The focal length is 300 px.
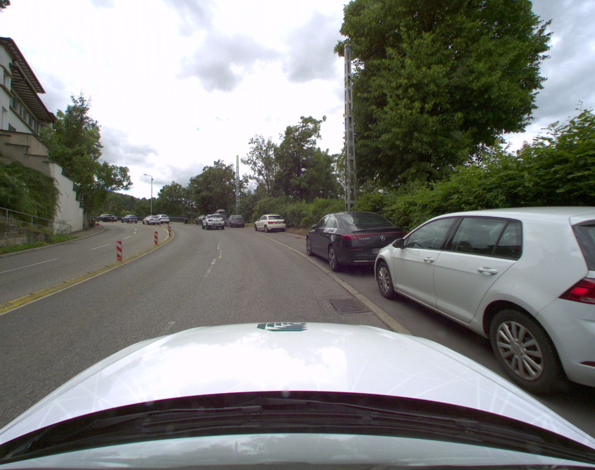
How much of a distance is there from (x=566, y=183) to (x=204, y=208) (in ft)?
160

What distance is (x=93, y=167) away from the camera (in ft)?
94.5

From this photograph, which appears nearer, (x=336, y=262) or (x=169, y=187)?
(x=336, y=262)

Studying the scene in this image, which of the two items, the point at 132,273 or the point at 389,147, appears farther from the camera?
the point at 389,147

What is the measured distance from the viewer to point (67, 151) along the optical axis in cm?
3029

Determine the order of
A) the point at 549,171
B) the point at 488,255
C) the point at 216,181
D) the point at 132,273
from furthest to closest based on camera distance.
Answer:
the point at 216,181 → the point at 132,273 → the point at 549,171 → the point at 488,255

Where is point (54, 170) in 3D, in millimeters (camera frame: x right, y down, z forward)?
(-16985, -4375, 19479)

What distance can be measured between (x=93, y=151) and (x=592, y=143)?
43197 millimetres

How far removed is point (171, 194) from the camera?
65032 millimetres

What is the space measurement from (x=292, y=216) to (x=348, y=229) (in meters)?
16.4

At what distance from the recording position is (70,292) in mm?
6019

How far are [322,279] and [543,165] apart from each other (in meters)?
4.34

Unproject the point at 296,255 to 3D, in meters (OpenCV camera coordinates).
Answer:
(-0.08, 0.70, 10.81)

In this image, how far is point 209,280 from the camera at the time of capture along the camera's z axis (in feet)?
23.0

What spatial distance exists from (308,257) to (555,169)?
6604 mm

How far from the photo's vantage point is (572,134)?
14.0 feet

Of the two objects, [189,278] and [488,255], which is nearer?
[488,255]

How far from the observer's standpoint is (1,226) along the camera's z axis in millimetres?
12924

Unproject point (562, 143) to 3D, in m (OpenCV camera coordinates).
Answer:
(3.57, -1.24, 4.24)

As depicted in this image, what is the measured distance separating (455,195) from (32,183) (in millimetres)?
24050

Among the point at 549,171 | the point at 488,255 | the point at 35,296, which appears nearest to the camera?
the point at 488,255

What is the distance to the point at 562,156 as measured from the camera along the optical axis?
13.5 ft

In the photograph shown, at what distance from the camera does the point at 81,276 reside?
7.18 metres
